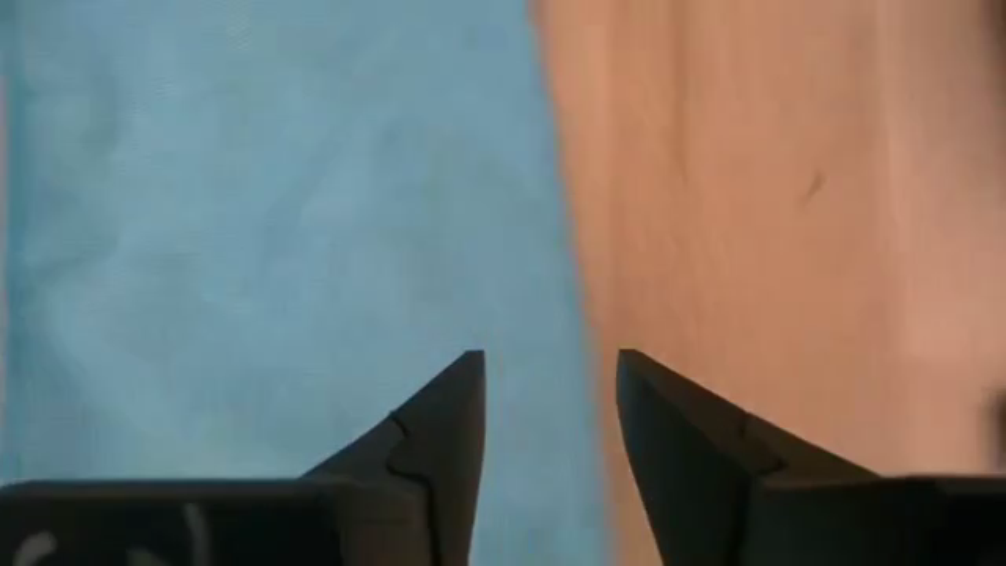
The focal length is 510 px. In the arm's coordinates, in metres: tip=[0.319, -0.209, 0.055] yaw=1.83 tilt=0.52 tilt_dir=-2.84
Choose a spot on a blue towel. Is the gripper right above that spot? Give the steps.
Blue towel: pixel (269, 236)
Spot straight below the gripper: (543, 375)
Error right in the picture ≈ -0.098 m
Error up in the picture ≈ 0.049 m
Picture right, in the arm's axes = (cos(yaw), sin(yaw)) = (cos(1.83), sin(1.83)) = (-0.256, 0.967)
Picture up, in the arm's axes = (-sin(yaw), cos(yaw)) = (-0.967, -0.256)
Move = error right · picture right + error up · picture up = -0.098 · (-0.256, 0.967) + 0.049 · (-0.967, -0.256) = (-0.022, -0.107) m
New position = tip + move = (0.319, -0.209) + (-0.022, -0.107) = (0.297, -0.316) m
Distance to move = √((-0.022)² + (-0.107)²) = 0.109 m
Lined up (within 0.02 m)? 0.109 ≥ 0.02, so no
